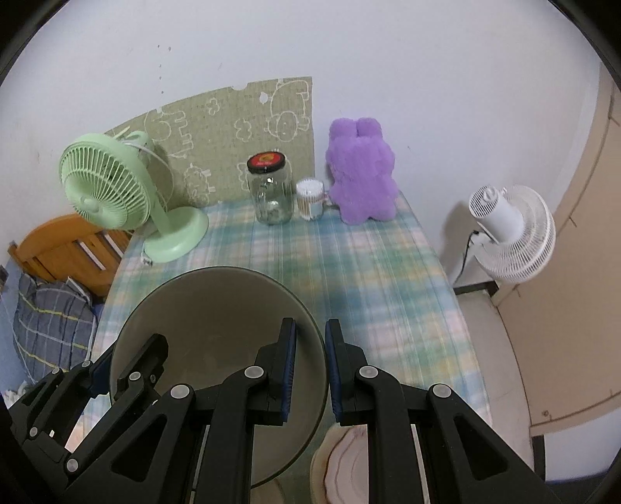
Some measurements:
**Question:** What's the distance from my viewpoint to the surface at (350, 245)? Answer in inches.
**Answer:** 17.8 in

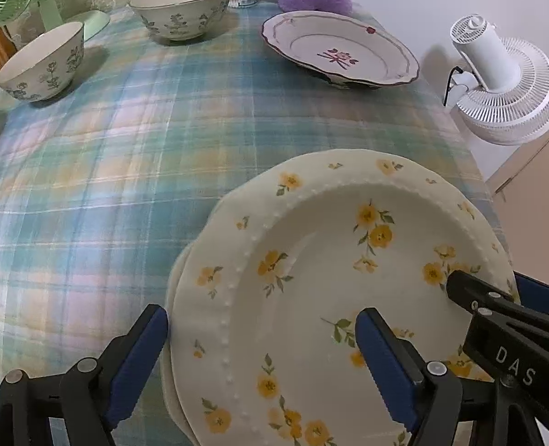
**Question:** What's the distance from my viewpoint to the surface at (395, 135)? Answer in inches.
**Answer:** 9.2 in

